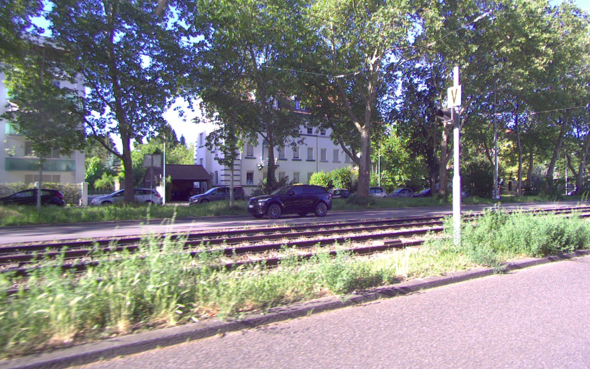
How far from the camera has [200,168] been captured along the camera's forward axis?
42.0 meters

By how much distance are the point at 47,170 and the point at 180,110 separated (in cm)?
1902

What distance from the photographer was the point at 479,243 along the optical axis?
6841 millimetres

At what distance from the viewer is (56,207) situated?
62.6 feet

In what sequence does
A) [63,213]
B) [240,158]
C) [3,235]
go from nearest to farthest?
[3,235] → [63,213] → [240,158]

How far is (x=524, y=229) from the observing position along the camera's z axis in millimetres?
7527

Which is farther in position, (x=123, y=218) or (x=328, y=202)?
(x=328, y=202)

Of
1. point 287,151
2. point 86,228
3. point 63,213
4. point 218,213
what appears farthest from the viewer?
point 287,151

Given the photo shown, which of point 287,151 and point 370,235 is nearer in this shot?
point 370,235

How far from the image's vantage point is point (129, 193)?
73.0 feet

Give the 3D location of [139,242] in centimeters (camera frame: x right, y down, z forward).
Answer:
(-422, 151, 963)

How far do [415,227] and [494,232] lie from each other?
376 cm

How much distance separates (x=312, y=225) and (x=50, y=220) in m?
11.2

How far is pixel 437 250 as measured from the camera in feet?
21.4

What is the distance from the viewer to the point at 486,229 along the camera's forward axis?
318 inches

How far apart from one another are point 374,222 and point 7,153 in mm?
31564

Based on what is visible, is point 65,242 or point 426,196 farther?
point 426,196

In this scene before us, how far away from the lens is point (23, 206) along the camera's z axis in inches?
722

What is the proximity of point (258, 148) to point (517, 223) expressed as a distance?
3890 cm

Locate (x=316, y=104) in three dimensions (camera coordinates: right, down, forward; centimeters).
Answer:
(179, -630, 2952)

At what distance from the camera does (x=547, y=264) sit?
6548 mm

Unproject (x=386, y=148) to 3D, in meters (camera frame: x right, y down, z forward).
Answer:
(12.60, -4.84, 49.83)

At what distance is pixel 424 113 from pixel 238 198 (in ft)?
93.7
